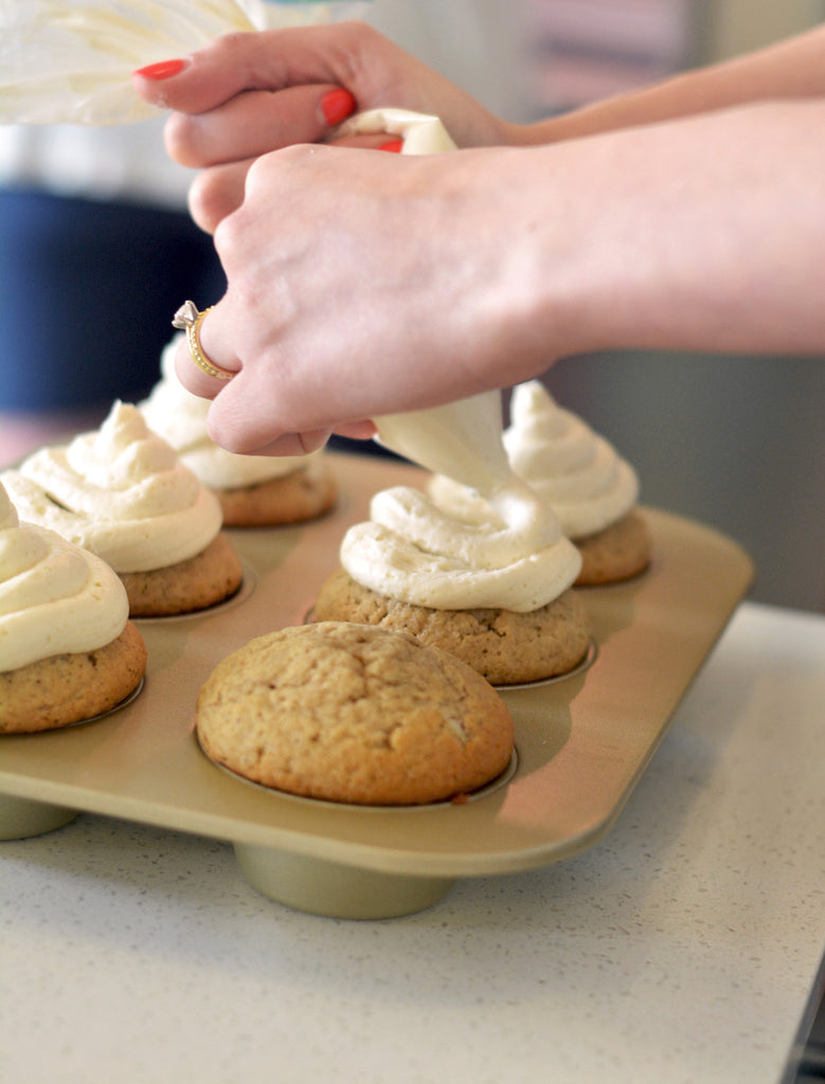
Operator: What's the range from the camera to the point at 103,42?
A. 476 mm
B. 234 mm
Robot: A
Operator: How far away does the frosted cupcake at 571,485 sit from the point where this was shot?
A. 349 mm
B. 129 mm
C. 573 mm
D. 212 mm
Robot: C
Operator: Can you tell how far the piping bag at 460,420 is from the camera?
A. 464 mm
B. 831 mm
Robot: A
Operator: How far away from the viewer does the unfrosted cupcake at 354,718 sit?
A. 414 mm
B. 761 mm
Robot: A
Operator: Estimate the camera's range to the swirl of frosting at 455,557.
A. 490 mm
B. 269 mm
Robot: A
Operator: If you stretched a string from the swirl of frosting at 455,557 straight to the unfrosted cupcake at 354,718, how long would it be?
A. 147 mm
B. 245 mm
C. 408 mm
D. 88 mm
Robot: D
